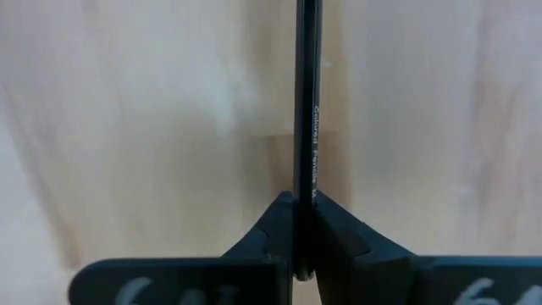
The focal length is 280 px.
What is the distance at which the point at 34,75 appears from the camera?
96mm

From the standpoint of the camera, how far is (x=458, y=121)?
0.095m

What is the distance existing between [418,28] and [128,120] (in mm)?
104

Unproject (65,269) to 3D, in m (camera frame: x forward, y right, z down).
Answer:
(0.120, -0.092, 0.050)

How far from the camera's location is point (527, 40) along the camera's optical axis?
8.6 centimetres

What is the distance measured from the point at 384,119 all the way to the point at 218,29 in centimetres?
6.4

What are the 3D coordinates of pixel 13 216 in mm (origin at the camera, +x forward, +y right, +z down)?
(113, -108, 25)

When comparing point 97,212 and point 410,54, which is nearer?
point 410,54

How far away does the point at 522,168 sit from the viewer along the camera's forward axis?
0.098m

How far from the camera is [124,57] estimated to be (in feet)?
0.306

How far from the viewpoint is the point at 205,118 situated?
9.8cm

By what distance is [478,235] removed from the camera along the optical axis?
10.7 centimetres

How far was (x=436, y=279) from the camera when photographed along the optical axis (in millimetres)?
36

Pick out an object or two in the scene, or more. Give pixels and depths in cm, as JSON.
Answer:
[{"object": "tabletop", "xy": [135, 127], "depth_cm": 10.0}]

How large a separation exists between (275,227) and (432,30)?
0.079 m

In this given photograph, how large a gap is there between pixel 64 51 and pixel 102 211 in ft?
0.201
